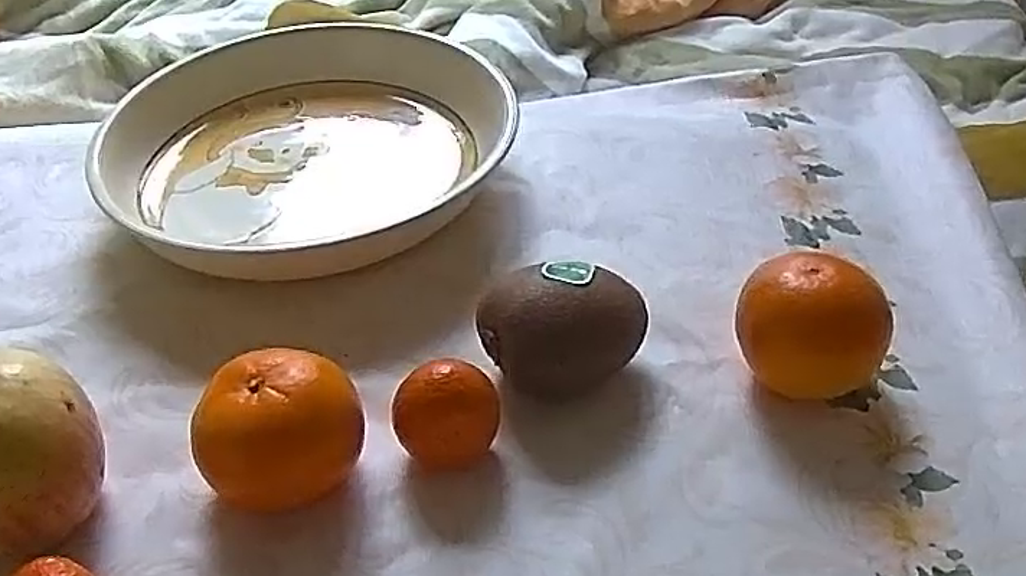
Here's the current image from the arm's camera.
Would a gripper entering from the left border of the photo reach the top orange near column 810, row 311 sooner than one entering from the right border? no
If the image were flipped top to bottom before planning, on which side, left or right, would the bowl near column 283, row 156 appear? left
